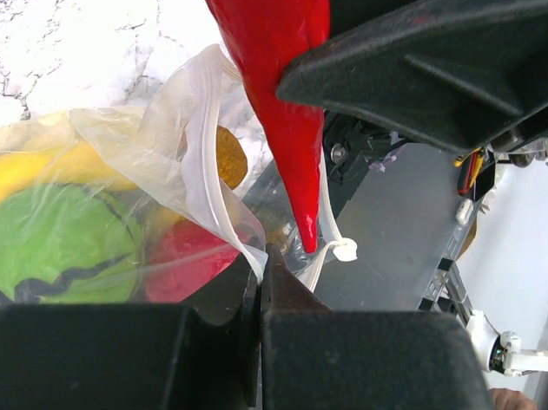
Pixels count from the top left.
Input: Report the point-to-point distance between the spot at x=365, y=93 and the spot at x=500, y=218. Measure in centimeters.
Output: 293.3cm.
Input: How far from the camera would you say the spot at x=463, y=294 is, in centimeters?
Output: 85.5cm.
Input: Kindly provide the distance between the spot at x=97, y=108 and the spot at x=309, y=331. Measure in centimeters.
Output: 29.7cm.
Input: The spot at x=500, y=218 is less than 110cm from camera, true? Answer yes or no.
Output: No.
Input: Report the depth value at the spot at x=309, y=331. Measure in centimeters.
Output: 3.2cm.
